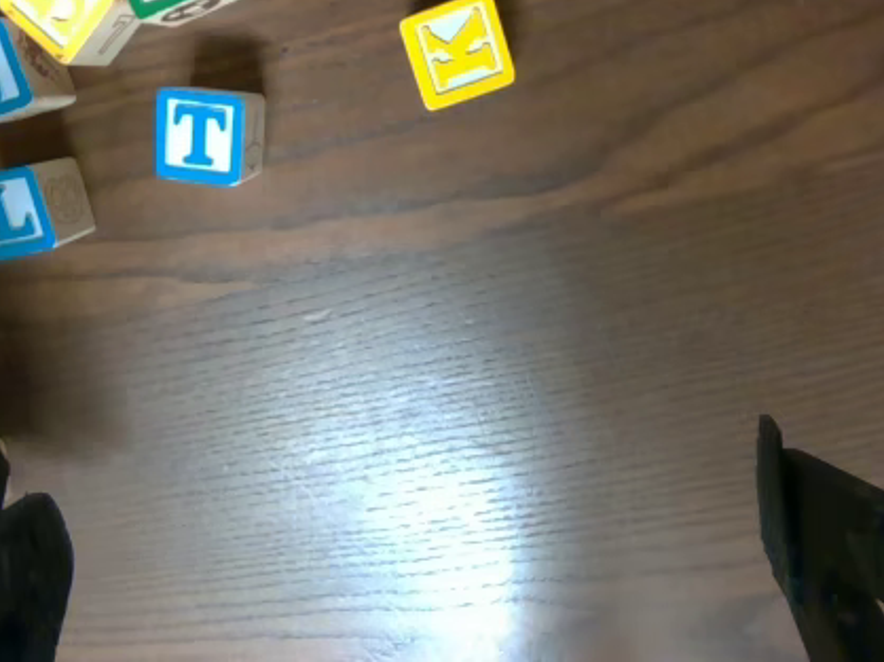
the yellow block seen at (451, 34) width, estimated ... 3 cm
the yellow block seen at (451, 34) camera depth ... 22 cm
